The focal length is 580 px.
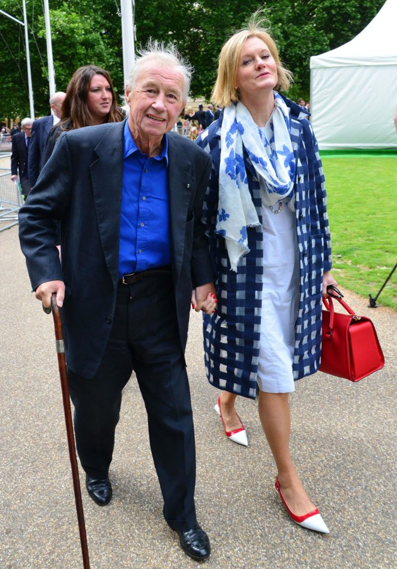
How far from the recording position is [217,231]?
2.57m

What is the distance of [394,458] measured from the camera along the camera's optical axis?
3039mm

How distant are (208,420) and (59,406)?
3.31ft

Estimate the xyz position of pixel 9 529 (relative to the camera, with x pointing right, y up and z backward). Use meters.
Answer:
(-0.85, -1.10, -2.59)

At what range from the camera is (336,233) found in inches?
336

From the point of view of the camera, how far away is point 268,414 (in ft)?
8.64

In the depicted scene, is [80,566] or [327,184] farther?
[327,184]

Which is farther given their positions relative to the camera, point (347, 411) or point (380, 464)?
point (347, 411)

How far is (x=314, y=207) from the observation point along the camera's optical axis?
2674 millimetres

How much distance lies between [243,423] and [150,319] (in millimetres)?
1371

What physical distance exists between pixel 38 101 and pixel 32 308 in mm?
32245

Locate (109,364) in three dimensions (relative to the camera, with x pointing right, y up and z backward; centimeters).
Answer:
(-37, -33, -241)

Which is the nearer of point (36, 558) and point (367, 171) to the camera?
point (36, 558)

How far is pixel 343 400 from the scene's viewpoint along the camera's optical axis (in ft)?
12.2

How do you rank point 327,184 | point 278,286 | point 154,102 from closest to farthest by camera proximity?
1. point 154,102
2. point 278,286
3. point 327,184

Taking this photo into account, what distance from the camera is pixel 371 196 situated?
437 inches

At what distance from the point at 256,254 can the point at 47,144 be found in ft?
8.16

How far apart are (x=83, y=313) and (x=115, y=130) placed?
0.73 meters

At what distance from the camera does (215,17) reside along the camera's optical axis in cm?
3141

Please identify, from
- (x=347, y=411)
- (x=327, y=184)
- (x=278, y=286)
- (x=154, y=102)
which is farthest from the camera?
(x=327, y=184)

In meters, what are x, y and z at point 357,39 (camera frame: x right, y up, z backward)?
(5.15, 7.95, -18.69)

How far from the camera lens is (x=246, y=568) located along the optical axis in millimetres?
2330

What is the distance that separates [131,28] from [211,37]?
1079 inches
